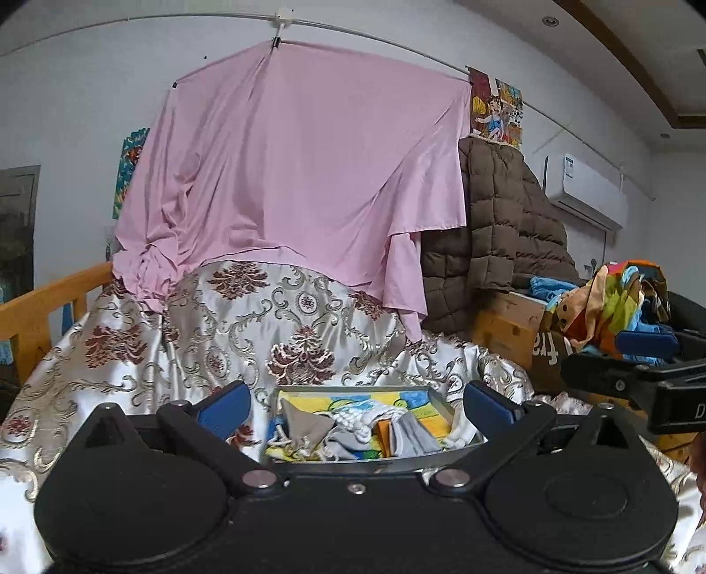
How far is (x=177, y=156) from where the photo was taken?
40.06 inches

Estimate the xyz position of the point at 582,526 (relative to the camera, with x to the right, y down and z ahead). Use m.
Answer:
(0.038, 0.038, 0.036)

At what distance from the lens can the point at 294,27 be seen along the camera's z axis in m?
1.034

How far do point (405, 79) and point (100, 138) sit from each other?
4.427 ft

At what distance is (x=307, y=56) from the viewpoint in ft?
3.537

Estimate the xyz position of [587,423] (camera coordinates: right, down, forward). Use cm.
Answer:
(6.6, 3.4, 7.4)

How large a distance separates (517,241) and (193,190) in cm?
111.6

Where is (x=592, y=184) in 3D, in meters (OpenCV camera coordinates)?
(1.371, -0.701, 1.471)

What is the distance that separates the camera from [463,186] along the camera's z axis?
0.971m

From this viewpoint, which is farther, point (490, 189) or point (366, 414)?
point (490, 189)

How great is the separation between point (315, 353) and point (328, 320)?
9.8 centimetres

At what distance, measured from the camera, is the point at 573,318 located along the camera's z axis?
578mm

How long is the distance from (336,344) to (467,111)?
1230 millimetres

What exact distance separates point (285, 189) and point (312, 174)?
0.403ft

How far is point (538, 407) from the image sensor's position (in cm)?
8.9

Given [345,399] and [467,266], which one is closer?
[345,399]

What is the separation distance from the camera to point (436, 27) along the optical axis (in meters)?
1.199

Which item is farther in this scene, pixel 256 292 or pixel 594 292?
pixel 256 292

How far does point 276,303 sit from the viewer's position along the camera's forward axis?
2.714ft

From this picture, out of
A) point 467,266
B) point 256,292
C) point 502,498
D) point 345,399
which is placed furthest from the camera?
point 467,266

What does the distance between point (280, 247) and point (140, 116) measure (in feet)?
2.852

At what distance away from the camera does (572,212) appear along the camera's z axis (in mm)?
1616

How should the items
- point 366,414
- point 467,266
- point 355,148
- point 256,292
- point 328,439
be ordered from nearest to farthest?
1. point 328,439
2. point 366,414
3. point 256,292
4. point 467,266
5. point 355,148
